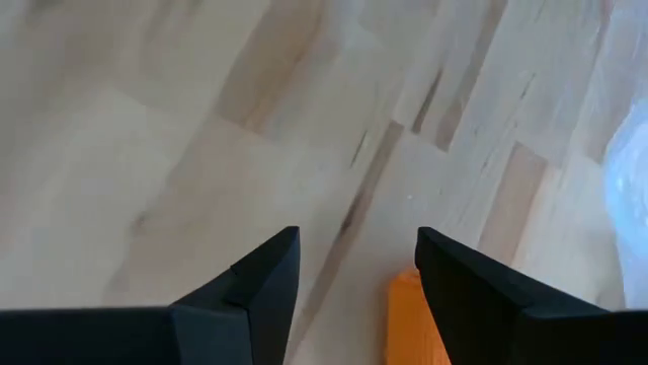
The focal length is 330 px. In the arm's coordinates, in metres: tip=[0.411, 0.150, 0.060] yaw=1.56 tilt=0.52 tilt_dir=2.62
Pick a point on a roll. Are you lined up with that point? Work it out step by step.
Roll: pixel (414, 323)
Going straight down, the gripper lands at: (315, 230)
Error right in the picture ≈ 0.042 m
Error up in the picture ≈ -0.044 m
Picture right, in the arm's axes = (cos(yaw), sin(yaw)) = (cos(1.56), sin(1.56)) = (0.011, 1.000)
Picture up, in the arm's axes = (-sin(yaw), cos(yaw)) = (-1.000, 0.011)
Move = error right · picture right + error up · picture up = 0.042 · (0.011, 1.000) + (-0.044) · (-1.000, 0.011) = (0.044, 0.042) m
Goal = tip + move = (0.411, 0.150) + (0.044, 0.042) = (0.455, 0.192) m
Length of the move = √(0.044² + 0.042²) = 0.061 m
Lined up (within 0.02 m)? 0.061 ≥ 0.02, so no
